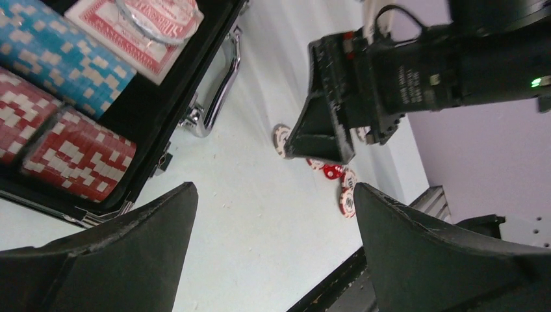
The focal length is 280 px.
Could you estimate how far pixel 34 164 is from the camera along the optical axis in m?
0.129

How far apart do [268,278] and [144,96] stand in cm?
18.8

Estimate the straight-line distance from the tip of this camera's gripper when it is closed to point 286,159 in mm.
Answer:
169

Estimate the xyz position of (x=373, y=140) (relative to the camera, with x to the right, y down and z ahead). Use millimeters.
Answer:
(81, -13, 236)

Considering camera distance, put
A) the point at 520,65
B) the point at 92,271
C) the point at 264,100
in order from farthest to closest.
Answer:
the point at 264,100, the point at 520,65, the point at 92,271

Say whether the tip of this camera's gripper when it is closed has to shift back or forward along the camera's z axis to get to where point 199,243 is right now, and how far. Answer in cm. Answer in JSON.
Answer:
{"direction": "forward", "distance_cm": 7.0}

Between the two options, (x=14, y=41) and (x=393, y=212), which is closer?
(x=393, y=212)

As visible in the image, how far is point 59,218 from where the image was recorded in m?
0.149

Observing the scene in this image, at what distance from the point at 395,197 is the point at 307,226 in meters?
0.262

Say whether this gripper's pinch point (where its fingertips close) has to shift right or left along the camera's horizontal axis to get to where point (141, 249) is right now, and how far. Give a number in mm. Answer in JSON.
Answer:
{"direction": "left", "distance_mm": 41}

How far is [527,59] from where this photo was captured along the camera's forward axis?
0.165 m

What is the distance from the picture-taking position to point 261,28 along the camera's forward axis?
34.3 centimetres

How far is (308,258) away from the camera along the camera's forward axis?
30.4cm

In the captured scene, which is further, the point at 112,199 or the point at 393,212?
the point at 112,199

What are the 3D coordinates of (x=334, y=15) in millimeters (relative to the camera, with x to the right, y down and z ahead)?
(105, -258, 507)

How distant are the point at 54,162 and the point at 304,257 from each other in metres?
0.242

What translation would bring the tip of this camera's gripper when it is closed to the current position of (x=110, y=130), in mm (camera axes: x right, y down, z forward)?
(-92, -33, 8)

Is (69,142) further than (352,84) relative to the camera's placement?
No

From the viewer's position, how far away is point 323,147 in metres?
0.252

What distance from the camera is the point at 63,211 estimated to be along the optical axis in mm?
137

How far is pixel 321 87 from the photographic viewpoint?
0.722ft

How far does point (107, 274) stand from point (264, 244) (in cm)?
20.3

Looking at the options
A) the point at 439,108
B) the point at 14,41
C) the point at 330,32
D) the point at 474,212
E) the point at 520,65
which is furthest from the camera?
the point at 474,212

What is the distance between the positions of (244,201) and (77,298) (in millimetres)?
200

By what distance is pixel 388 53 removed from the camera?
8.34 inches

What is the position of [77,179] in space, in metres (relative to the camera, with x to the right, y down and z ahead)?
(-0.100, 0.012, 0.138)

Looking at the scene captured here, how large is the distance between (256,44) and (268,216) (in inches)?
7.83
